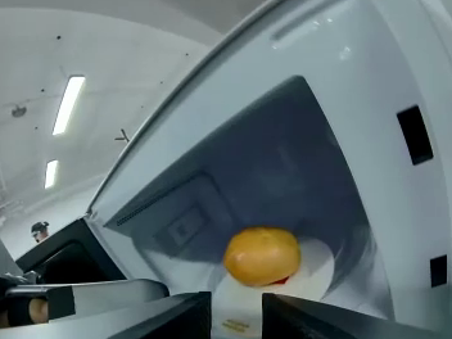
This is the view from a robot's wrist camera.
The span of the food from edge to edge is 78 mm.
